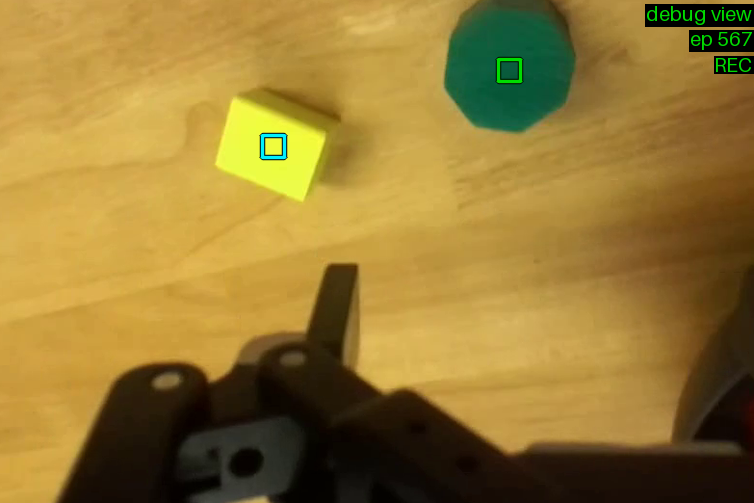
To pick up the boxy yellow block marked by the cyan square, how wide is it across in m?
0.036 m.
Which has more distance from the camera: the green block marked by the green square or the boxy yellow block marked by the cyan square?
The boxy yellow block.
